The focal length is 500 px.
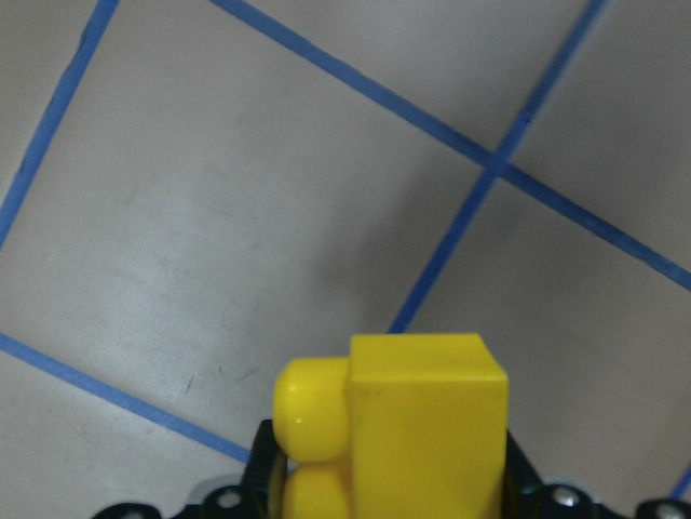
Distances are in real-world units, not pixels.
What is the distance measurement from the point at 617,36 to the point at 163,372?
13.55 inches

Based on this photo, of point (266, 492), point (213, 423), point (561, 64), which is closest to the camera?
point (266, 492)

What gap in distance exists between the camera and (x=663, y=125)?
0.310m

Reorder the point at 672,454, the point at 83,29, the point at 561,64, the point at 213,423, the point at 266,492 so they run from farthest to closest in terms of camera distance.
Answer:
the point at 672,454 → the point at 213,423 → the point at 561,64 → the point at 83,29 → the point at 266,492

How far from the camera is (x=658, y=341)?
332mm

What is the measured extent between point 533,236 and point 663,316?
10.6 centimetres

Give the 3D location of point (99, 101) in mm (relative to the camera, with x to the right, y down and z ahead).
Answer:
(-142, -92, 286)

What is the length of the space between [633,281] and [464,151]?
14.1 centimetres

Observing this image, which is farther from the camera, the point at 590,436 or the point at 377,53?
the point at 590,436

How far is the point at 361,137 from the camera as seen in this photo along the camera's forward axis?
299 mm

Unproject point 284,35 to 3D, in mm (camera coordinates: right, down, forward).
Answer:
(-37, -130, 287)

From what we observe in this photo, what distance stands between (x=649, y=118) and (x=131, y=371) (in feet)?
1.173

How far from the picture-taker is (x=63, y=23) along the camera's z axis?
27.8 centimetres

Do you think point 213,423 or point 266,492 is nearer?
point 266,492

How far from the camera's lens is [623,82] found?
304mm

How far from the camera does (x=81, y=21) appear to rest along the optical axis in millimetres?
279

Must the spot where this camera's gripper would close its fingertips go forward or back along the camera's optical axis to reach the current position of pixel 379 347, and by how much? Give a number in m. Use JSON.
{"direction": "back", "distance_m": 0.020}

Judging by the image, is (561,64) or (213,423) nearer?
(561,64)

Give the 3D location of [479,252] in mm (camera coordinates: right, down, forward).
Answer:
(83, -6, 315)

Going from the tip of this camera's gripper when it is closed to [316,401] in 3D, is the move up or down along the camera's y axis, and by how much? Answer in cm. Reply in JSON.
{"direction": "up", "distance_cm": 2.1}

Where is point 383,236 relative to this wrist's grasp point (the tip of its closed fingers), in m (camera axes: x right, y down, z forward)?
(0.009, -0.073, 0.148)

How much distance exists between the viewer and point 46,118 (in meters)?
0.286

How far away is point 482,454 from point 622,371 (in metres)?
0.261

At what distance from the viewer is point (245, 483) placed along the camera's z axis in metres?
0.116

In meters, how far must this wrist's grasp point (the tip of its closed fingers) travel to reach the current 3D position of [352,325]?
0.157

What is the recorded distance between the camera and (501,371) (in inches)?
4.89

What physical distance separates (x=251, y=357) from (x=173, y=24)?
20.0cm
